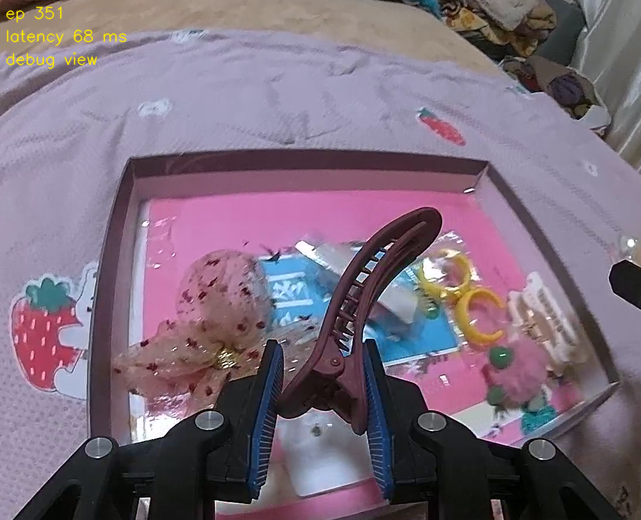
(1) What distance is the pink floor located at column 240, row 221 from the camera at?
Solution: The pink floor located at column 240, row 221 sits about 9.7 inches away.
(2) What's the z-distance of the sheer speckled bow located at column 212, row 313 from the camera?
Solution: It's roughly 6.5 inches from the lens.
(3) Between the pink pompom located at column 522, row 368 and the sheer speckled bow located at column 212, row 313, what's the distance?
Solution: That's roughly 6.7 inches.
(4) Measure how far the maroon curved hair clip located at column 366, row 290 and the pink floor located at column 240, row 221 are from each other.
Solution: About 5.7 inches, straight-line.
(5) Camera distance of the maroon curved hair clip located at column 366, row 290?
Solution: Roughly 4.9 inches from the viewpoint.
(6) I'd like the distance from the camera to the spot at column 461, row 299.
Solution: Estimated at 8.7 inches.
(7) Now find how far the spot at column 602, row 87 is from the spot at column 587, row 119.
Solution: It comes to 13.2 inches.
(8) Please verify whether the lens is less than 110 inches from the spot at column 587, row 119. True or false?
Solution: True
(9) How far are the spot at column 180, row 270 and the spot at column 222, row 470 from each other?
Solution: Close to 6.6 inches.
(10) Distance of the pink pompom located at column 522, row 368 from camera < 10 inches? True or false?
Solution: True
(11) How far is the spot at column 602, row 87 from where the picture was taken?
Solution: The depth is 47.3 inches.
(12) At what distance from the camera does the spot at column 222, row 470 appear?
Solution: It's 2.5 inches away.
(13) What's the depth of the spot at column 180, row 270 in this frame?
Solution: Its depth is about 8.4 inches.
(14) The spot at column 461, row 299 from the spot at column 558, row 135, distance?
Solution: Estimated: 18.2 inches.
